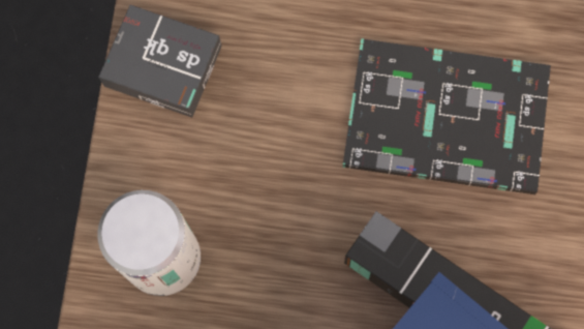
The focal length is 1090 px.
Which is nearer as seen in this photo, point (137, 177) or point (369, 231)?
point (369, 231)

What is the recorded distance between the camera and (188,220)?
95.2cm

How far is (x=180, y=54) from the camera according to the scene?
3.153ft

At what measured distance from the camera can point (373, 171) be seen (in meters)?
0.957

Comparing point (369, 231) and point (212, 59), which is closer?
point (369, 231)

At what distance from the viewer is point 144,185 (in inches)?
37.83

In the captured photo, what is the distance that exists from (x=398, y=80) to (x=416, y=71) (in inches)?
0.69

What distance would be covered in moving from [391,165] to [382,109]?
5.1cm

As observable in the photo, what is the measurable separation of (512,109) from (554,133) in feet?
0.148

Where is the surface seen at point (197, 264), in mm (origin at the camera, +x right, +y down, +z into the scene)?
(-80, 85, 927)

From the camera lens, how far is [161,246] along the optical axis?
0.823 metres

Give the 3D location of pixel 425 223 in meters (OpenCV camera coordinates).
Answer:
(0.116, 0.052, 0.946)

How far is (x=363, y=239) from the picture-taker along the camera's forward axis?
2.956 feet

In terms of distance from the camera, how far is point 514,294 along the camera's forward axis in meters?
0.929

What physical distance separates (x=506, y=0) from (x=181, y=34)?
298mm

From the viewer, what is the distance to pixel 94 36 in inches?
69.54

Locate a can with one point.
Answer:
[149,242]
